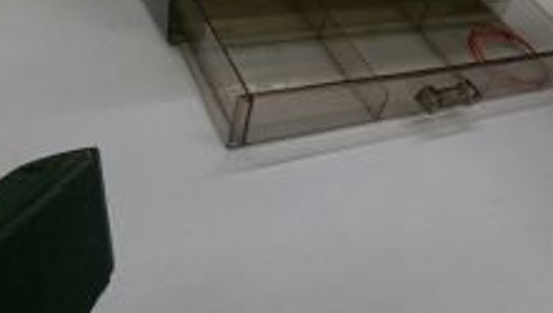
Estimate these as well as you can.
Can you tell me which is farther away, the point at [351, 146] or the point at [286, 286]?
The point at [351, 146].
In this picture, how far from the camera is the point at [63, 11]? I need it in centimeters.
Roughly 28.5cm.
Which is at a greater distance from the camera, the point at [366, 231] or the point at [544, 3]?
The point at [544, 3].
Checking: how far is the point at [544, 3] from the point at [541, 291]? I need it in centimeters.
Roughly 27.9cm.
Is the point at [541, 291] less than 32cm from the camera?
Yes.
